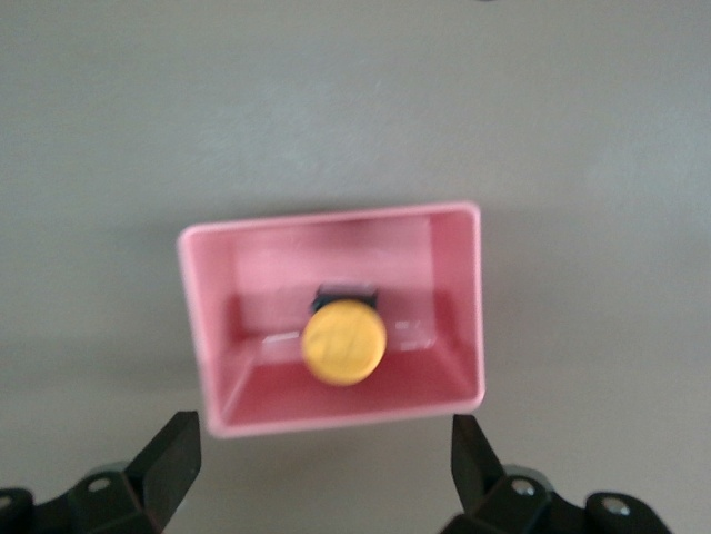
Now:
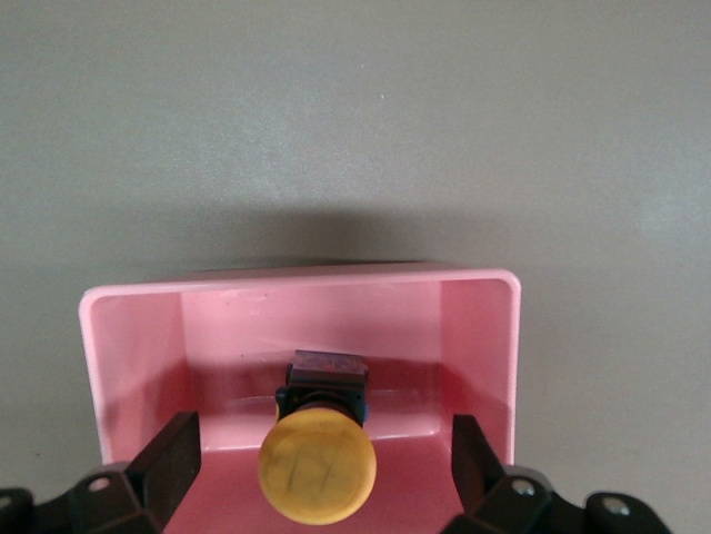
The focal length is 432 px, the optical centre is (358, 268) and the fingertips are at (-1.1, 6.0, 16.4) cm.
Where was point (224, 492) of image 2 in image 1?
[276, 387]
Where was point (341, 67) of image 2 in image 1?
[346, 63]
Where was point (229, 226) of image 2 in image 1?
[266, 189]
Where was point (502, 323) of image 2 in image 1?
[468, 247]
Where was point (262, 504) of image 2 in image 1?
[304, 391]
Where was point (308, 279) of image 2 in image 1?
[329, 218]
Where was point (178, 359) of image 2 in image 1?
[236, 293]
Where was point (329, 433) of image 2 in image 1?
[352, 315]
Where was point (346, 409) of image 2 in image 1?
[362, 301]
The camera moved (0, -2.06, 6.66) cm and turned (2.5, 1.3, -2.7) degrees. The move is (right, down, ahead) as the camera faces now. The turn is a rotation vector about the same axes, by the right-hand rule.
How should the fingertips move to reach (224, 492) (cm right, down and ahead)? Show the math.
Match in image 1: (276, 387)
Lens distortion: small
Without the rotation = (276, 387) rotated by (-2.5, -1.3, 2.7) degrees = (259, 404)
Shift in y = 404 - 492 = -88 px
Pixels from centre = 404 - 268 = 136 px
Depth = (focal length * move down - pixels from centre * move ahead) / shift = (432 * (-2.06) - 136 * 6.66) / (-88) = (-889.92 - 905.76) / (-88) = -1795.68 / (-88) = 20.4 cm
Right of the camera = (x - centre x) * depth / focal length = (224 - 358) * 20.4 / 432 = -6.3 cm
Down from the camera = (y - centre y) * depth / focal length = (492 - 268) * 20.4 / 432 = 10.6 cm
Offset = (right, down, depth) - fingertips = (-6.3, 10.6, 20.4) - (-1.1, 6.0, 16.4) = (-5.2, 4.6, 4.0) cm
Would the fingertips close on that exact spot? no
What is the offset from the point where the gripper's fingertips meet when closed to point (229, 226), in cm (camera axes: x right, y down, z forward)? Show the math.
Match in image 1: (266, 189)
Lens distortion: small
Without the rotation = (266, 189) rotated by (-2.5, -1.3, 2.7) degrees = (260, 204)
Shift in x = 260 - 229 = 31 px
Pixels from centre = 260 - 358 = -98 px
Depth = (focal length * move right - pixels from centre * move ahead) / shift = (432 * 0 - (-98) * 6.66) / 31 = (0 - (-652.68)) / 31 = 652.68 / 31 = 21.1 cm
Right of the camera = (x - centre x) * depth / focal length = (229 - 358) * 21.1 / 432 = -6.3 cm
Down from the camera = (y - centre y) * depth / focal length = (226 - 268) * 21.1 / 432 = -2.1 cm
Offset = (right, down, depth) - fingertips = (-6.3, -2.1, 21.1) - (-1.1, 6.0, 16.4) = (-5.2, -8.1, 4.7) cm
Would the fingertips close on that exact spot? no
